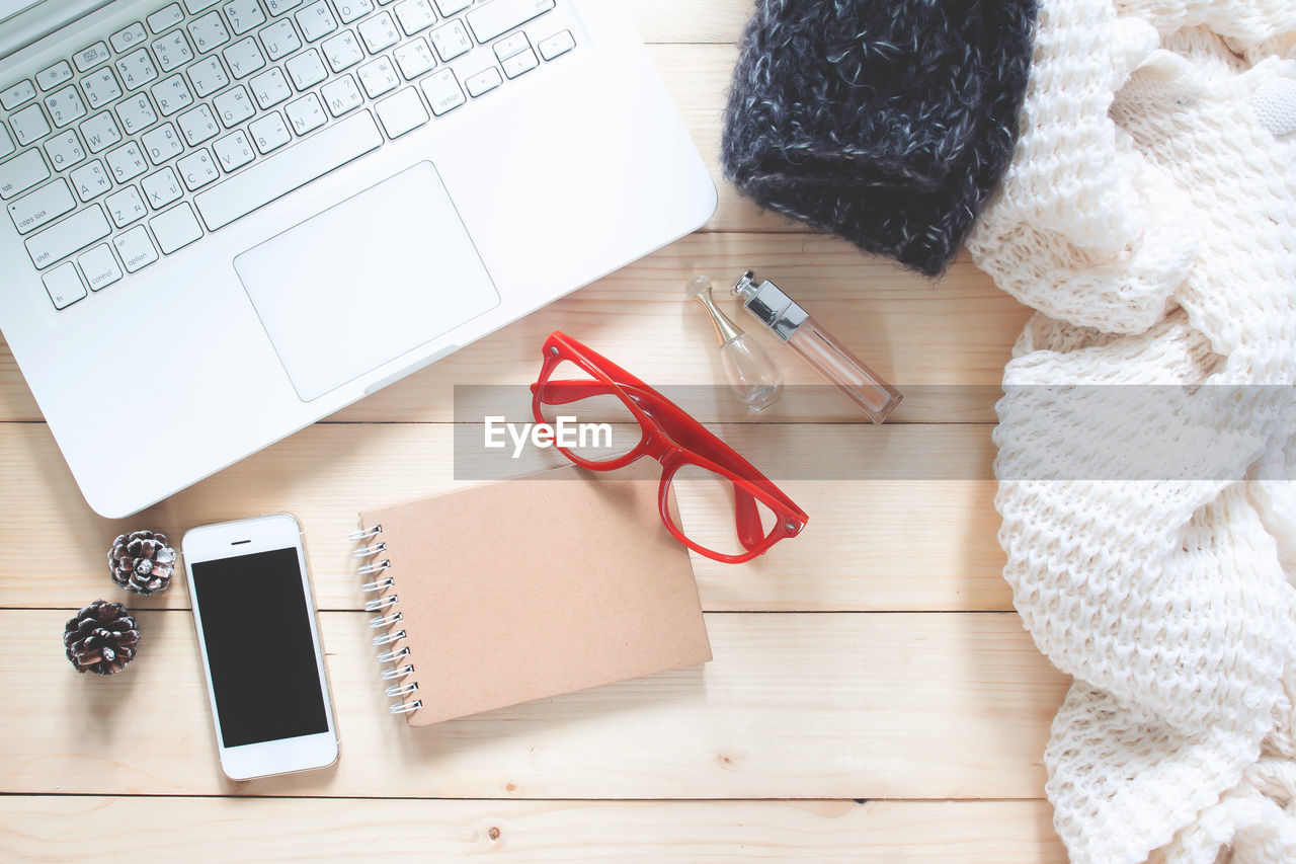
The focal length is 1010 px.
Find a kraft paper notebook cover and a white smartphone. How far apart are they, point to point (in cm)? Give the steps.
Kraft paper notebook cover: pixel (528, 593), depth ≈ 50.1 cm
White smartphone: pixel (259, 646), depth ≈ 49.8 cm
Gap in the image plane ≈ 13.4 cm
Depth gap = 50.1 − 49.8 = 0.3 cm
Total distance = √(gap in the image plane² + depth gap²) = √(13.4² + 0.3²) = 13.4 cm
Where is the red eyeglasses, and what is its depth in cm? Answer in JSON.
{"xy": [669, 440], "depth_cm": 48.5}
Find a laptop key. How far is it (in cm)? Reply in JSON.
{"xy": [288, 170], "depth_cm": 46.2}
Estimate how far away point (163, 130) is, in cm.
45.8
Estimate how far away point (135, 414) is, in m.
0.463
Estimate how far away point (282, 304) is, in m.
0.466
